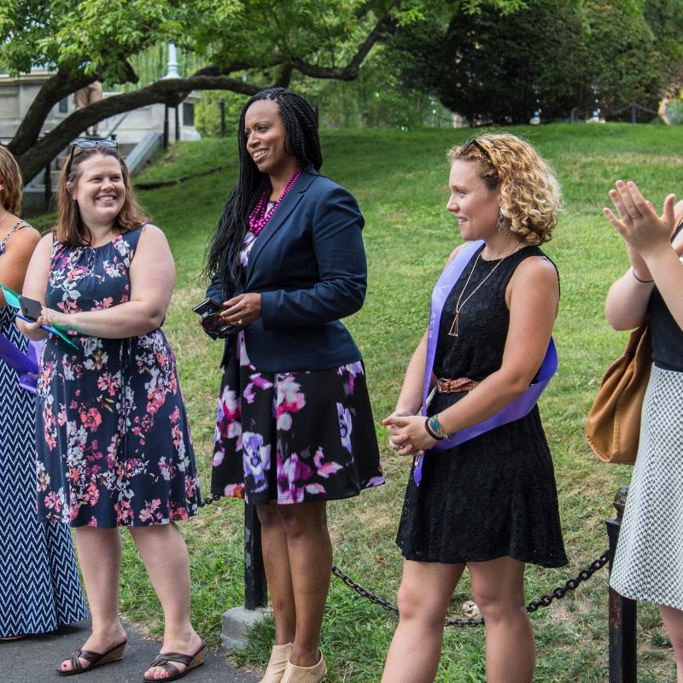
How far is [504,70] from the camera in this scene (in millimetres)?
20391

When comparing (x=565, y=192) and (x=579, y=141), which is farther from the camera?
(x=579, y=141)

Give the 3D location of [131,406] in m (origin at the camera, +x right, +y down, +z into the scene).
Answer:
(-0.87, 0.27, 4.29)

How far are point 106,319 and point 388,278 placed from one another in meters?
6.73

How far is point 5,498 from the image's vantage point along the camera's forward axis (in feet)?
16.1

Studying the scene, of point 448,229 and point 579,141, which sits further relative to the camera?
point 579,141

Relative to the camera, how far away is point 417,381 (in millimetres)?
3490

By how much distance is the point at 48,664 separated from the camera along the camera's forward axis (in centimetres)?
463

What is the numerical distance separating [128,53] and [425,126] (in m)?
11.8

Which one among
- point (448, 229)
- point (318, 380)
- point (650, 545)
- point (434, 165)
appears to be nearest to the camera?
point (650, 545)

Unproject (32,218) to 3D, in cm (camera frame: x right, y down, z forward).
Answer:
(-563, -223, 1897)

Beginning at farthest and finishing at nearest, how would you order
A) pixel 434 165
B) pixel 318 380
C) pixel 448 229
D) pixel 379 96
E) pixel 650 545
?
1. pixel 379 96
2. pixel 434 165
3. pixel 448 229
4. pixel 318 380
5. pixel 650 545

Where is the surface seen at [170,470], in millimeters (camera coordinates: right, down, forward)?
(-713, 538, 4328)

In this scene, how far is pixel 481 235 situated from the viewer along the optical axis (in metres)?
3.32

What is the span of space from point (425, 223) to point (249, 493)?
9.30 meters

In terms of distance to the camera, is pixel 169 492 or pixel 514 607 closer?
pixel 514 607

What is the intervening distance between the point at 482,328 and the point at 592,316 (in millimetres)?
5710

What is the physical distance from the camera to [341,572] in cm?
446

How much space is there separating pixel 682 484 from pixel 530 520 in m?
0.50

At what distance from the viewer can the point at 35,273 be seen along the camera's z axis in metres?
4.39

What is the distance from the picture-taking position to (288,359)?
12.6ft

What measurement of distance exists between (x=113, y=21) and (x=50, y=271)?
9818 mm

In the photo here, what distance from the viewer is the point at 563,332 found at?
8352 mm
